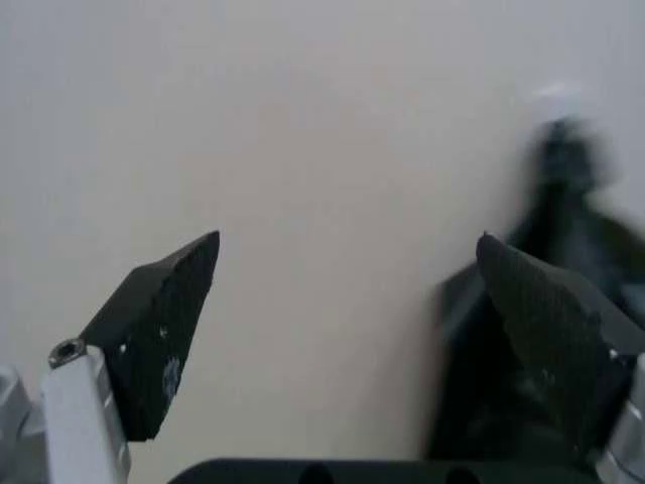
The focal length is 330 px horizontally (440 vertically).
Q1. Depth of pixel (x=198, y=177) from the viewer? (in centimeters) Tell me briefly.
A1. Estimated at 32.9 centimetres.

Q2. How far away does pixel (x=478, y=191) sit from the point where this was shot? (in centimeters) Tell me briefly.
A2. 37.3 centimetres, roughly.

Q3. How much farther from the viewer is pixel (x=82, y=296) than pixel (x=548, y=285)? (in centimeters) Tell me briefly.
A3. 23.1 centimetres, approximately.

Q4. Which object, pixel (x=48, y=206) or pixel (x=527, y=331), has more distance to the camera? Tell me briefly.
A4. Pixel (x=48, y=206).

Q5. I need the actual distance from pixel (x=548, y=285) to pixel (x=288, y=36), not the on-screen one. (in centimeters) Tell me briefly.
A5. Roughly 31.0 centimetres.

Q6. I'd like the distance from the camera to pixel (x=288, y=36). (in centimeters) Tell me briefly.
A6. 33.1 centimetres or so.

Q7. Find the distance between pixel (x=48, y=206) and pixel (x=478, y=191). (in centimeters) Answer in a sentence.
A7. My estimate is 44.5 centimetres.

